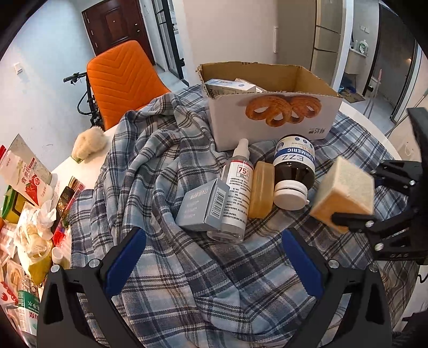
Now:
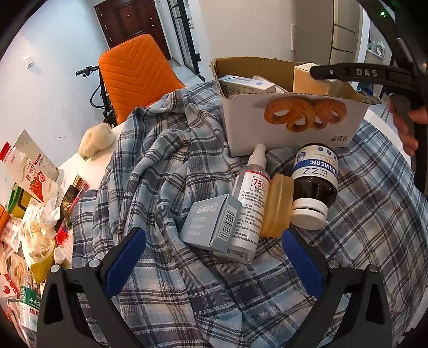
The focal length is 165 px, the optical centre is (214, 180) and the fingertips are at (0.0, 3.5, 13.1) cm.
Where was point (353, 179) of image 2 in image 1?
[331, 166]
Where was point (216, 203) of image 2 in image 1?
[207, 187]
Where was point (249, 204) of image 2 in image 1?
[236, 188]
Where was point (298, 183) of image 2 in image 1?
[278, 168]
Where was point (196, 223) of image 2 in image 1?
[190, 207]
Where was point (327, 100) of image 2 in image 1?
[301, 96]
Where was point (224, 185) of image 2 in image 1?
[212, 176]
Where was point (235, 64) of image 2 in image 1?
[219, 68]
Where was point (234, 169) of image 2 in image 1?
[221, 161]
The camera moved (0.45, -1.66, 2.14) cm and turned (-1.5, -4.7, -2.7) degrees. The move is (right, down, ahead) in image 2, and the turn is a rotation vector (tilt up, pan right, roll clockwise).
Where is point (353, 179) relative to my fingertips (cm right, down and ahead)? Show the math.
Match in image 1: (331, 166)
Lens distortion: too large to triangulate
Depth ≈ 16.8 cm
Right of the camera ≈ 19.5 cm
Down from the camera ≈ -0.2 cm
Offset = (right, down, depth) - fingertips = (19.5, -0.2, 16.8) - (0.0, 3.5, 13.1) = (19.5, -3.7, 3.7) cm
Between the fingers? no
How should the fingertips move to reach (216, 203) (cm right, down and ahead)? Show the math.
Match in image 1: (207, 187)
Lens distortion: small
Without the rotation = (207, 187) rotated by (1.5, 4.7, 2.7) degrees = (220, 183)
Shift in y = 183 - 203 = -20 px
Pixels from centre = 183 - 180 = 3 px
Depth = (focal length · move down - pixels from centre · move ahead) / shift = (165 · (-1.66) - 3 · 2.14) / (-20) = (-273.9 - 6.42) / (-20) = -280.32 / (-20) = 14.0 cm
Right of the camera = (x - centre x) · depth / focal length = (216 - 214) · 14.0 / 165 = 0.2 cm
Down from the camera = (y - centre y) · depth / focal length = (203 - 180) · 14.0 / 165 = 2.0 cm
Offset = (right, down, depth) - fingertips = (0.2, 2.0, 14.0) - (0.0, 3.5, 13.1) = (0.2, -1.5, 0.9) cm
Between the fingers? maybe
